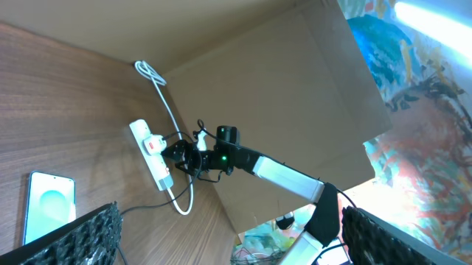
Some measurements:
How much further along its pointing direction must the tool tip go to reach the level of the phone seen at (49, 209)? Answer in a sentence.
In the gripper's forward direction, the gap from the tips to the phone seen at (49, 209) measures 184 mm.
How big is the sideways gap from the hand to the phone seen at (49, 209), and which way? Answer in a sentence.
The side-to-side move that centers the gripper on the phone seen at (49, 209) is 269 mm left.
